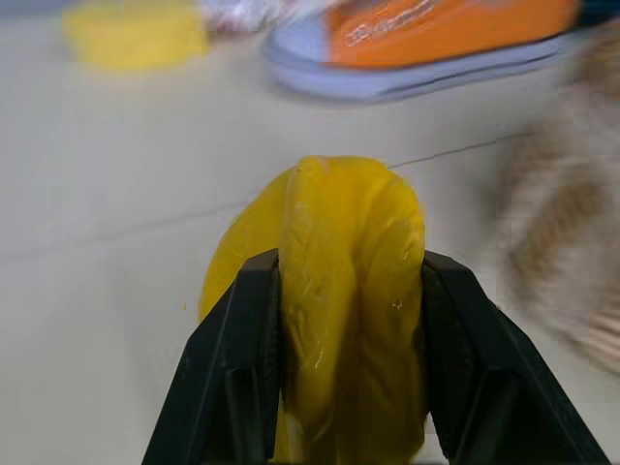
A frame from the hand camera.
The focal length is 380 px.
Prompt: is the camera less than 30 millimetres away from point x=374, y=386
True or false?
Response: false

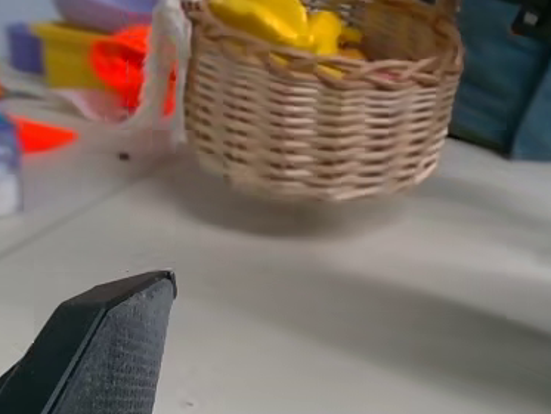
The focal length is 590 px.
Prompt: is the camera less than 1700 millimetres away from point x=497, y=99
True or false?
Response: true

